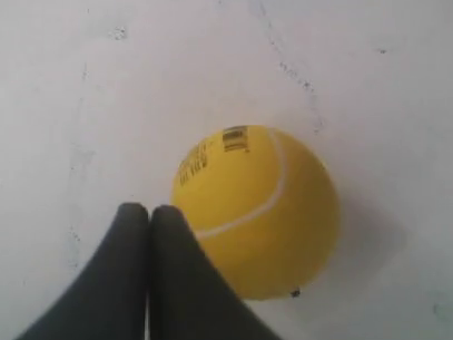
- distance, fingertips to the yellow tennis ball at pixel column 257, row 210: 5 cm
